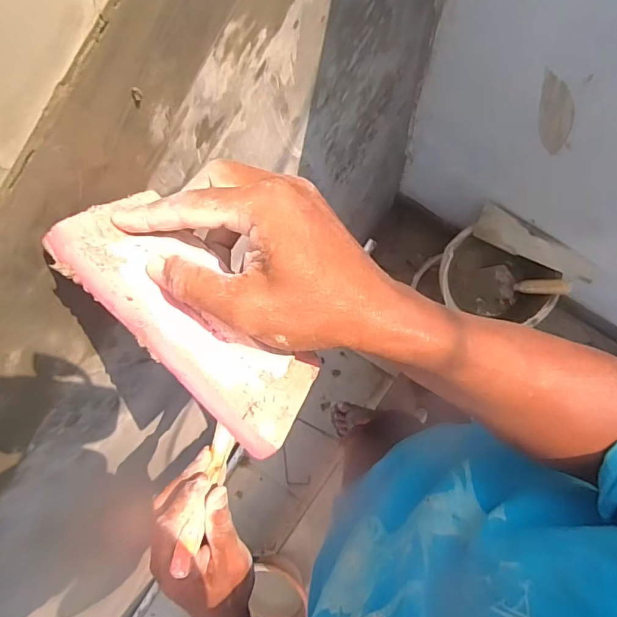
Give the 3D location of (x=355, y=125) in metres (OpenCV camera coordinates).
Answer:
(0.064, -0.248, 0.635)

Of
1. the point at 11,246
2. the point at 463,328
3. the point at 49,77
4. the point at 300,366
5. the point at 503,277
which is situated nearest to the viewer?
the point at 49,77

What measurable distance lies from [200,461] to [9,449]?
0.437 ft

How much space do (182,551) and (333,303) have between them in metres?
0.230

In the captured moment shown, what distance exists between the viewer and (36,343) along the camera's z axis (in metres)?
0.283

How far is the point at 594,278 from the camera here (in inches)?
42.56

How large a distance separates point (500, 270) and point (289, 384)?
3.564ft

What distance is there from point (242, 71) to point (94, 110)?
12.9 cm

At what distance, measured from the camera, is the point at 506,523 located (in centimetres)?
29.7

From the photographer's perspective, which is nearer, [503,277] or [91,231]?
[91,231]

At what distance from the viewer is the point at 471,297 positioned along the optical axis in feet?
4.250

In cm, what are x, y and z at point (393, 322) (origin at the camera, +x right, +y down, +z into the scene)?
(4.2, 0.7, 23.2)

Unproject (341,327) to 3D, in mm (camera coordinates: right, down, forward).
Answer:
(16, 9, 225)

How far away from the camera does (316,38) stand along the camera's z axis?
0.380 metres

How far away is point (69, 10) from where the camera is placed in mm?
190

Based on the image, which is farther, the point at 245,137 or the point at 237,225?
the point at 245,137

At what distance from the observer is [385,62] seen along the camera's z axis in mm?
591

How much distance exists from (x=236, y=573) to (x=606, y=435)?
0.906 ft

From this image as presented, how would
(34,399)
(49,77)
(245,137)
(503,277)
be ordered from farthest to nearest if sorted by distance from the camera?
(503,277) > (245,137) > (34,399) > (49,77)

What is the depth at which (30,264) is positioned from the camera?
23.9 centimetres

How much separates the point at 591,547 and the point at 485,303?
43.93 inches

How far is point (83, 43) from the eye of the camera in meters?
0.191

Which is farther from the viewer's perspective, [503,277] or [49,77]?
[503,277]
